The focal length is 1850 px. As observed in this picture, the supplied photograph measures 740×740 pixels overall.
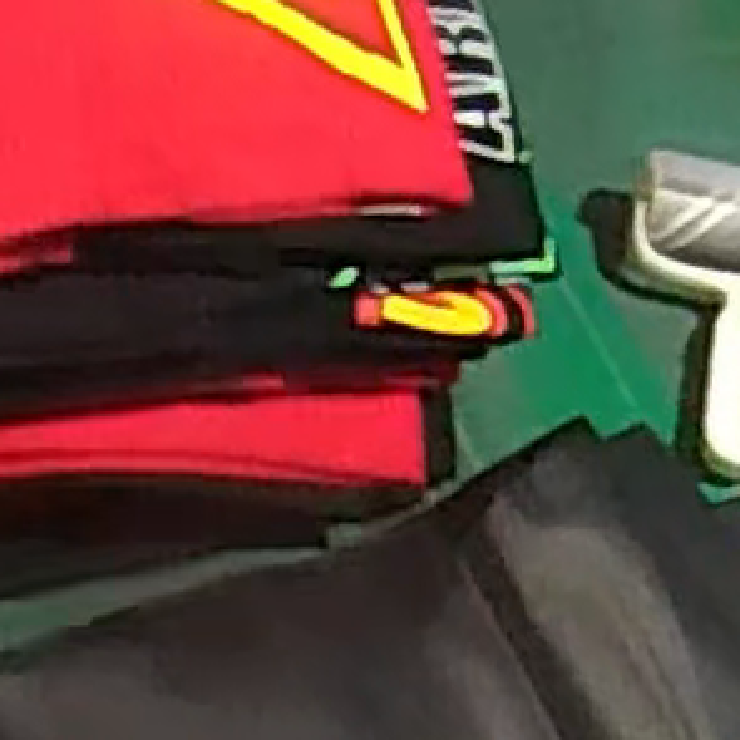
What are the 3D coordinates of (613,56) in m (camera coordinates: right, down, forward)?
(0.189, -0.243, 1.432)

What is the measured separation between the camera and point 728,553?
2.244 feet

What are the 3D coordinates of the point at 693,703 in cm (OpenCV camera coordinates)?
(11.1, 11.5, 63.7)

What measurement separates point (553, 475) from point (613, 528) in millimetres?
45

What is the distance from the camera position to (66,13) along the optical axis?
0.59m

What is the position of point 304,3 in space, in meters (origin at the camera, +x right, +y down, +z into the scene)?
(-0.022, -0.124, 0.625)

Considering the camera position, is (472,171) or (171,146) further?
(472,171)

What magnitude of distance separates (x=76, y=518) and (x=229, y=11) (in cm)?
20.7

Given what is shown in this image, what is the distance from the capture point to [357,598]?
680 mm

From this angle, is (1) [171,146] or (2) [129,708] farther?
(2) [129,708]

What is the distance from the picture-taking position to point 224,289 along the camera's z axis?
621 mm

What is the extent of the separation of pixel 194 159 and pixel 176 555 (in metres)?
0.20

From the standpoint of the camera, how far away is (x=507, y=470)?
2.325 feet

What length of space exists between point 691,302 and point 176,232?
0.33 metres

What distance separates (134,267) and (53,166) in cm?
5.1

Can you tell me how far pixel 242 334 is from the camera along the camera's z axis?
25.27 inches

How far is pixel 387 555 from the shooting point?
694 millimetres

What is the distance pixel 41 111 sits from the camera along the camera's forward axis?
56.7 cm

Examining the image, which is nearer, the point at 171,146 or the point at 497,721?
the point at 171,146

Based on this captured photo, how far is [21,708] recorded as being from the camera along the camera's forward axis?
64.2 cm

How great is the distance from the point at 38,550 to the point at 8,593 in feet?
0.07
